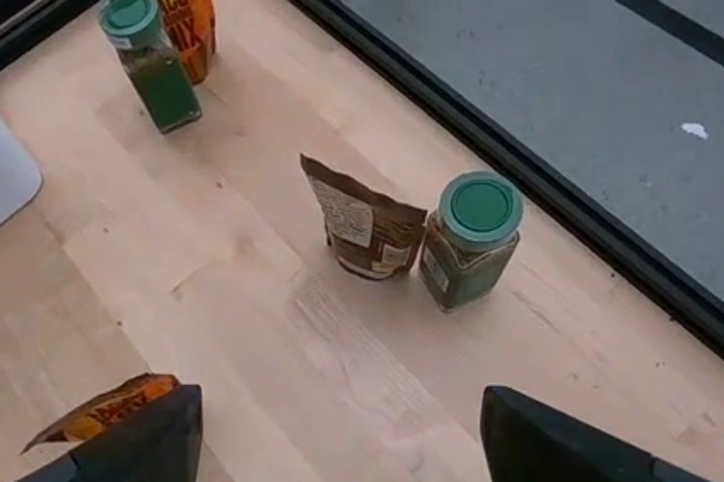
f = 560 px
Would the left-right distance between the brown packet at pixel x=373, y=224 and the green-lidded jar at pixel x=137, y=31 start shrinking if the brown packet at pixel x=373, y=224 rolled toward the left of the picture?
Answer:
Yes
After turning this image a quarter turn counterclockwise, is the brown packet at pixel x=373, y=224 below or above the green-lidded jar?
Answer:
Above
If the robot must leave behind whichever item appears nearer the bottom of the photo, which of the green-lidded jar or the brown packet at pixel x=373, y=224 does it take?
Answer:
The green-lidded jar
